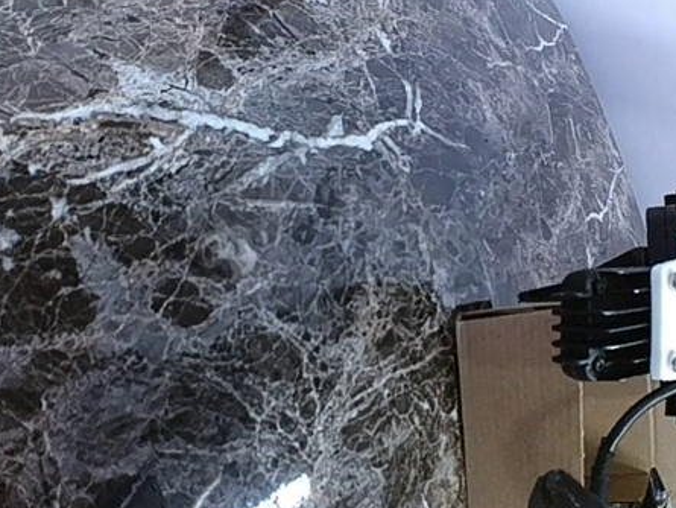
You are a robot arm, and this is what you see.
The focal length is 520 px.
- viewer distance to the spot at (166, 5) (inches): 7
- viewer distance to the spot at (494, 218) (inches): 11
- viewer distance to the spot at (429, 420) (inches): 8
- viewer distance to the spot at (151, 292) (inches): 6
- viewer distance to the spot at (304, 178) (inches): 8
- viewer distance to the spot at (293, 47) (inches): 8
